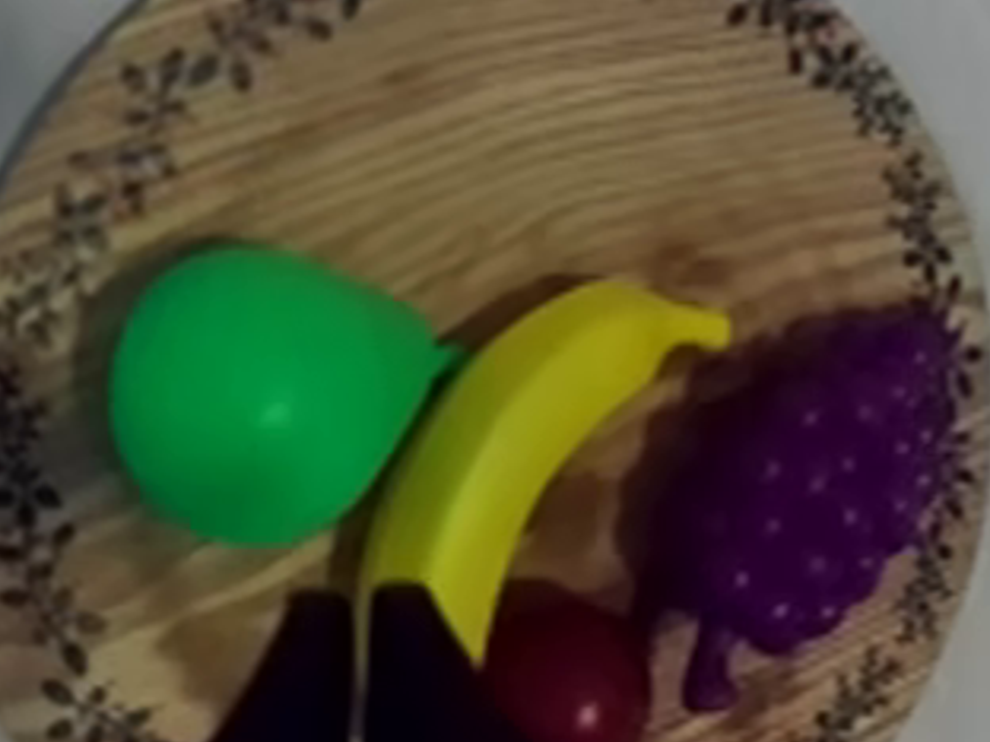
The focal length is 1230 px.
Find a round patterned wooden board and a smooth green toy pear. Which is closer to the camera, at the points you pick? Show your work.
Round patterned wooden board: pixel (487, 87), depth: about 33.0 cm
Smooth green toy pear: pixel (280, 363), depth: about 27.0 cm
Depths: 27.0 < 33.0
Closer: smooth green toy pear
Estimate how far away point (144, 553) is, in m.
0.318
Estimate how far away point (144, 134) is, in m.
0.303
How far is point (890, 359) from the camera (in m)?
0.328
